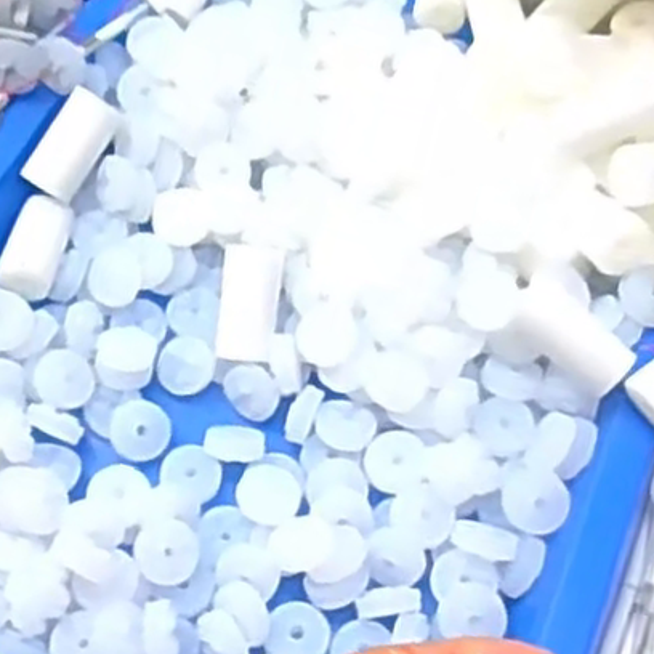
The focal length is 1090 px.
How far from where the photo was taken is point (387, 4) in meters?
0.448

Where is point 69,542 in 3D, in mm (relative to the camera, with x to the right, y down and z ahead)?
(-80, 67, 333)

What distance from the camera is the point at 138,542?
34.0 centimetres

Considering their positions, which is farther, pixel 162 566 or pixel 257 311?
pixel 257 311

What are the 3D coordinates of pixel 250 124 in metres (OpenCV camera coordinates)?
(-0.029, -0.077, 0.424)

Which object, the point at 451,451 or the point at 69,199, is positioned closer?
the point at 451,451

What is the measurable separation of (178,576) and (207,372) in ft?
0.260

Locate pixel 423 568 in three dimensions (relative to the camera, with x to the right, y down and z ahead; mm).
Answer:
(31, 77, 348)

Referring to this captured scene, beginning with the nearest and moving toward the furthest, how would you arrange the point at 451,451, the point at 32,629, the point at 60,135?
the point at 32,629 → the point at 451,451 → the point at 60,135

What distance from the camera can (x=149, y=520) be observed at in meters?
0.345

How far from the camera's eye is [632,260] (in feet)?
1.208

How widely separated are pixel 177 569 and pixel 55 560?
0.039 meters

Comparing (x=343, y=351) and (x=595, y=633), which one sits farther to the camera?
(x=343, y=351)

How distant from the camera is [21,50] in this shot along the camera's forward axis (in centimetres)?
40.9

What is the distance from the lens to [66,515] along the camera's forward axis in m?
0.341

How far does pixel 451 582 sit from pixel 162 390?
0.123 meters

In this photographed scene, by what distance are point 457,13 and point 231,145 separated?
4.07 inches

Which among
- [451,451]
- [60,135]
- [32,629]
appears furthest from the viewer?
[60,135]

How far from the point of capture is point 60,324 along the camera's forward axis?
1.268 feet

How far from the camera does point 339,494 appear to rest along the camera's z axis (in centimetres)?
36.2

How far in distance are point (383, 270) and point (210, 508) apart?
0.104 meters

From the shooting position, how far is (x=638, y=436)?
35.3 centimetres

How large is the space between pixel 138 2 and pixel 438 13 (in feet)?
0.394
